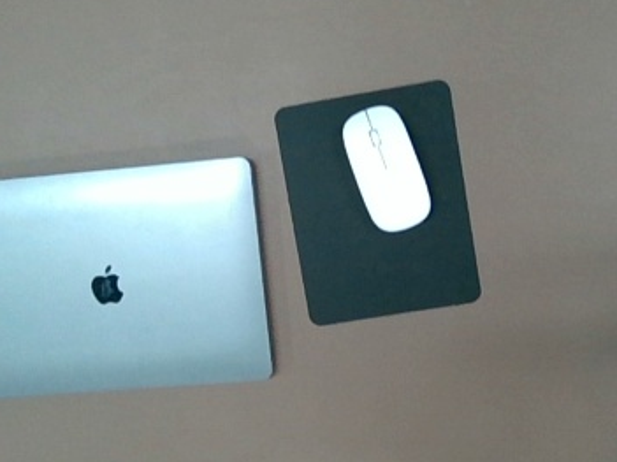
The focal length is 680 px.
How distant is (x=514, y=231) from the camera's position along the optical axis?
2.040 ft

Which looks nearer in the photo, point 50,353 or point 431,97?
point 431,97

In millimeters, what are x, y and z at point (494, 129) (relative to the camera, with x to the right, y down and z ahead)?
(172, -94, 616)

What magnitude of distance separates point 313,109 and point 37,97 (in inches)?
10.38

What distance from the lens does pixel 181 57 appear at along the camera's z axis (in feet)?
2.133

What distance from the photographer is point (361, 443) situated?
658 mm

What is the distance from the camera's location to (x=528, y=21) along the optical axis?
605 mm

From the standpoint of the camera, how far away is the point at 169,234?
65.7 cm

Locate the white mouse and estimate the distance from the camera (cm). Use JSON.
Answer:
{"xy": [385, 166], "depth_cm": 60.6}

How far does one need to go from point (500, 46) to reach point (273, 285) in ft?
1.003

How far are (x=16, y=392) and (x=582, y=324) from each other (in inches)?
21.91

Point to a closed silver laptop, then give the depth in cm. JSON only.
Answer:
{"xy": [111, 281], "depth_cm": 67.0}

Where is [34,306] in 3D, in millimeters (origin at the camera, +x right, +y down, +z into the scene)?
(-265, 74, 684)

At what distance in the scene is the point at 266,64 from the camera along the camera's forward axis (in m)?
0.640

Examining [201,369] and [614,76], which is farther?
[201,369]

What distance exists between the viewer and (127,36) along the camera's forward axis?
0.656m

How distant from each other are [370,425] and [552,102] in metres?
0.351

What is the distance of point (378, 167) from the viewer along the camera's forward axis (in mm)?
607
